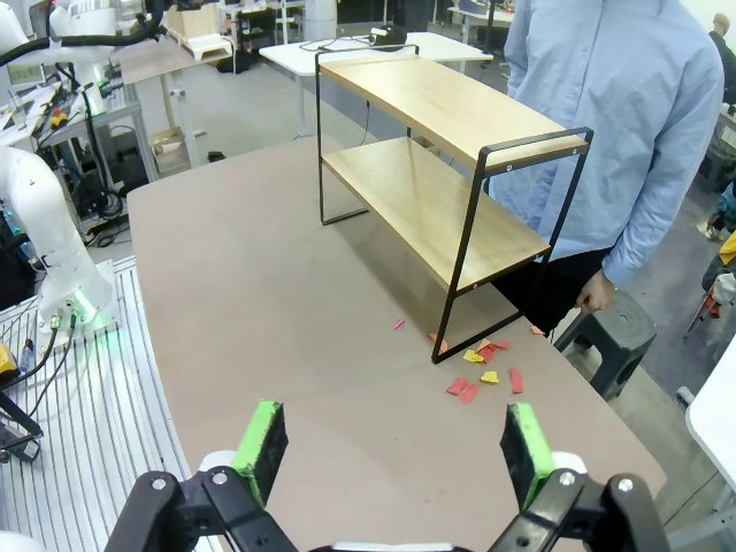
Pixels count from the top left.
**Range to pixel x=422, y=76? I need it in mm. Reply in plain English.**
Around 592 millimetres.

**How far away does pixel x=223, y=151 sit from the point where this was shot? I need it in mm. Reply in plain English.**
Depth: 2807 millimetres.

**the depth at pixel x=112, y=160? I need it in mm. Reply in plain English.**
Maybe 2243 millimetres.

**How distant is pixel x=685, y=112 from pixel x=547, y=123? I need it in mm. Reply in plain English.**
277 millimetres or so.

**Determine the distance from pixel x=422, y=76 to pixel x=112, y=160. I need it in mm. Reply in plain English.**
Roughly 2439 millimetres.

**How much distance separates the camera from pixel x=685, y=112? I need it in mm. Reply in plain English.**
Maybe 487 millimetres.

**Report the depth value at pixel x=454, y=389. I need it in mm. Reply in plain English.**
Estimated at 601 millimetres.

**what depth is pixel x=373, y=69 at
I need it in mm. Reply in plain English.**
The camera is 602 millimetres from pixel x=373, y=69.

